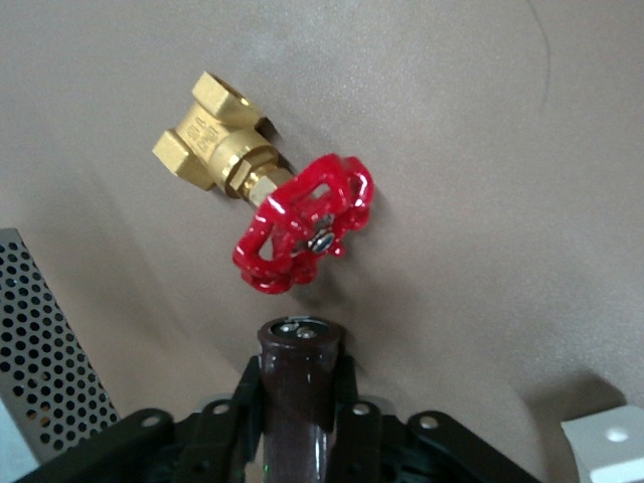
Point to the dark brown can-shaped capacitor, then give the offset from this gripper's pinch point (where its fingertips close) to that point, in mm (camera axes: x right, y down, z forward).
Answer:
[299,382], offset (2, -17, -35)

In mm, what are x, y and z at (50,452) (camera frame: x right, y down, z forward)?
(-107, 81, 151)

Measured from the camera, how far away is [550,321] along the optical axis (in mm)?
139

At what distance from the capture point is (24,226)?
6.91 inches

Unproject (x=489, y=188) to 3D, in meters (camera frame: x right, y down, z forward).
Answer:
(0.057, -0.020, 0.136)

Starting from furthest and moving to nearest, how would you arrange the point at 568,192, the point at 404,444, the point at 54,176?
the point at 54,176
the point at 568,192
the point at 404,444

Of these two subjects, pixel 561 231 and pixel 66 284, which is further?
pixel 66 284

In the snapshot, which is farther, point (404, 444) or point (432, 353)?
point (432, 353)

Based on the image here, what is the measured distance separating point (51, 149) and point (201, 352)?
0.357 feet

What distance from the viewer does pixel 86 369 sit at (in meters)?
0.178

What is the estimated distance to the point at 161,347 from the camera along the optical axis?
172 millimetres

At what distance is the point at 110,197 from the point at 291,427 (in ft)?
0.391

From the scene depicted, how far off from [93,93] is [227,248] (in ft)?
0.278

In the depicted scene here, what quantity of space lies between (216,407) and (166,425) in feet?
0.049

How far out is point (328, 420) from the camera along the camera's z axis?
0.444 feet

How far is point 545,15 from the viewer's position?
0.125 metres

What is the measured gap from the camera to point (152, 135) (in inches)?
6.19

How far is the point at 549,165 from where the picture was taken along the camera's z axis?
5.16 inches
